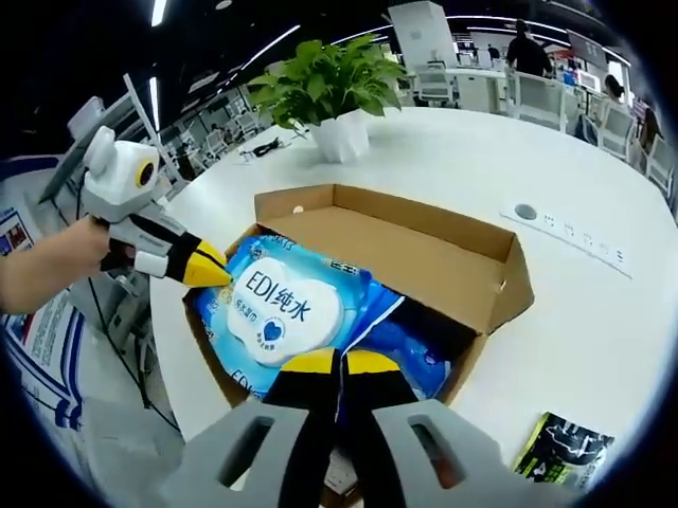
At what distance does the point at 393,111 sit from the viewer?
81.0 cm

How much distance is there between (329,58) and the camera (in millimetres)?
360

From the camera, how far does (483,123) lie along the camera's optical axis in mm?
524

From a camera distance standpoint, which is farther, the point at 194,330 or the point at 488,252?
the point at 488,252

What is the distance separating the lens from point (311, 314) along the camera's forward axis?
140 millimetres

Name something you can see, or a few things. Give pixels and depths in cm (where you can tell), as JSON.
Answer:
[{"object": "potted plant", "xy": [334, 89], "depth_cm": 39.4}, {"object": "black-and-green packet", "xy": [561, 450]}, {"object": "white round table", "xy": [593, 307]}, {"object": "open brown shoe box", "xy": [424, 249], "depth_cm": 23.7}]

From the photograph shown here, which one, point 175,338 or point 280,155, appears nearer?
point 175,338

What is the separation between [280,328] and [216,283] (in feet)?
0.289

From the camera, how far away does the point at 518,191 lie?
0.297 metres

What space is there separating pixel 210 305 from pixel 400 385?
182 millimetres

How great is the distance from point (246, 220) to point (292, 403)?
1.675 feet

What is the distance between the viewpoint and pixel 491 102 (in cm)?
183.3

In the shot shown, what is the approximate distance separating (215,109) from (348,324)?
264.36 inches

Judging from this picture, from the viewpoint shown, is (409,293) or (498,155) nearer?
(409,293)

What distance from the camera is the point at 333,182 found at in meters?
0.492

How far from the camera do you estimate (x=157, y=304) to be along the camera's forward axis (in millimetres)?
407

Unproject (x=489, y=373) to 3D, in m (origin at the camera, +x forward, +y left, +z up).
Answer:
(0.157, -0.146, -0.120)

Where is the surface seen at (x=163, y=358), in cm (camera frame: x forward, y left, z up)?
(28.6, 33.5, -20.6)
